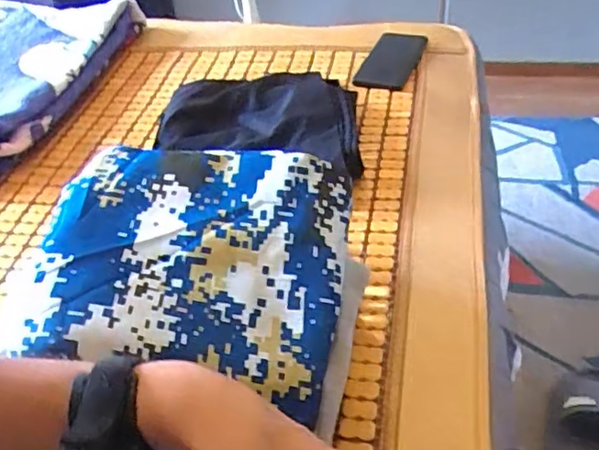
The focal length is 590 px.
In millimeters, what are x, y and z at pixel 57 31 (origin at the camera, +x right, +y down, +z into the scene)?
(-420, -334, 1007)

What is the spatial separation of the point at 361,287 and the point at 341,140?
10.33 inches

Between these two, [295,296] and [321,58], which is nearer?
[295,296]

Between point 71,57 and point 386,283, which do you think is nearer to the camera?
point 386,283

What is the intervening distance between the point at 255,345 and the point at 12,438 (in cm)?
16.0

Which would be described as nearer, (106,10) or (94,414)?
(94,414)

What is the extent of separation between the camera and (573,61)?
211.7 centimetres

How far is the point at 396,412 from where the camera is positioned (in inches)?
19.42

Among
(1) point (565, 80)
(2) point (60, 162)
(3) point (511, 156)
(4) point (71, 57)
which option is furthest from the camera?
(1) point (565, 80)

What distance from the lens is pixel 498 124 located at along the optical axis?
5.740 feet

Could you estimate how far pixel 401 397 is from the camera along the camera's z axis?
1.651ft

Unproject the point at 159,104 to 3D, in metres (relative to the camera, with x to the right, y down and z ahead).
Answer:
(-0.213, -0.183, 0.887)

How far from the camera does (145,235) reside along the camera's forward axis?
457mm

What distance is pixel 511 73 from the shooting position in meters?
2.11

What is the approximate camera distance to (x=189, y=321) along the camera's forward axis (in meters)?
0.41

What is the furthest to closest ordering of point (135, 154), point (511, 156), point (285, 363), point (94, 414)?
1. point (511, 156)
2. point (135, 154)
3. point (285, 363)
4. point (94, 414)

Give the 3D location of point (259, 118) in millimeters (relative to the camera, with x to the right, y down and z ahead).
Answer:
(-55, -144, 792)

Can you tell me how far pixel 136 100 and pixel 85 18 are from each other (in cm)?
22.8

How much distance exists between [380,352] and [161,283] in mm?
216

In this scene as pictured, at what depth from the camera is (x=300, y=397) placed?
1.331 feet

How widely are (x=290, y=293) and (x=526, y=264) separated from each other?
101.0 centimetres

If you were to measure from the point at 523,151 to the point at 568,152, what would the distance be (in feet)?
0.39

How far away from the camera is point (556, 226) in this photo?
55.65 inches
